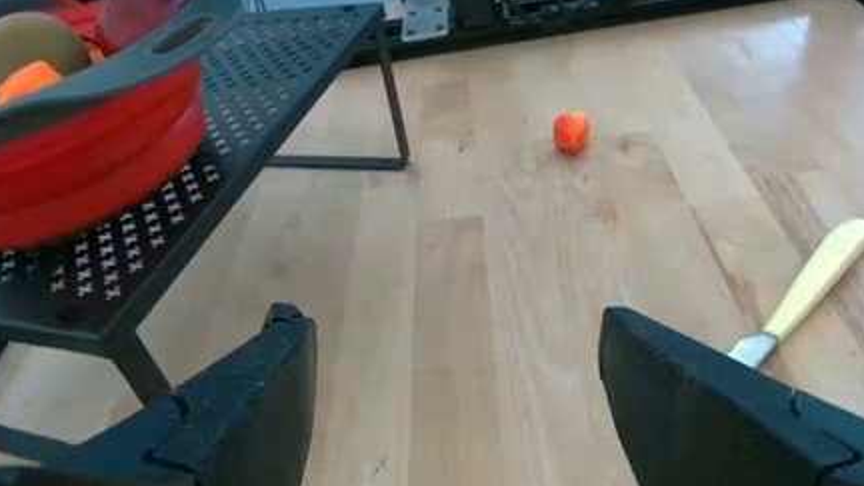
How far forward of the tool tip is the knife at column 853, row 235, along the tool axis?
Answer:
9.9 in
Is the gripper to the left of the knife at column 853, row 235 in the image? Return a boolean.
Answer:
true
